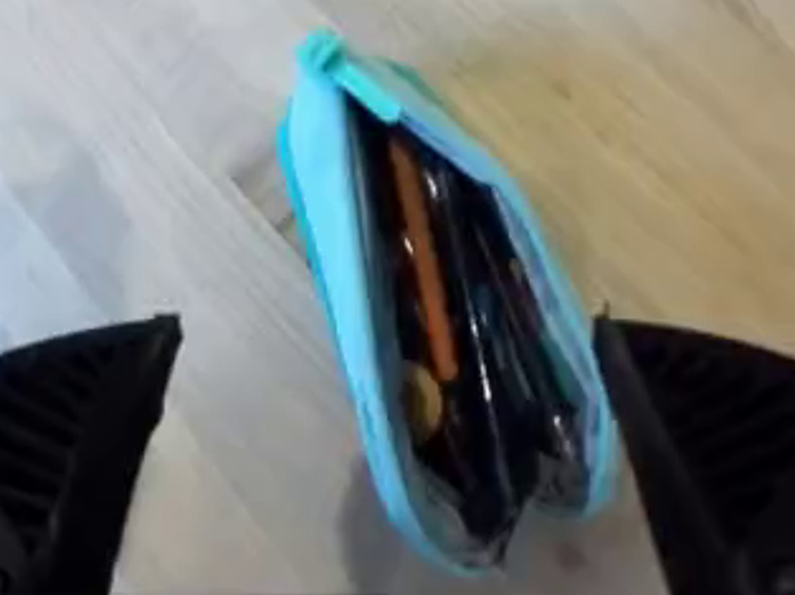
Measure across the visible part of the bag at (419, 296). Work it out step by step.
True size ~ 8.6 cm
Edges: (329, 323), (553, 258)
Apparent size = sqrt((553 - 329)**2 + (323 - 258)**2) = 233 px
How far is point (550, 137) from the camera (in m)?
0.434
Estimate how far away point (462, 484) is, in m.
0.374
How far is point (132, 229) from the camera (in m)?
0.466
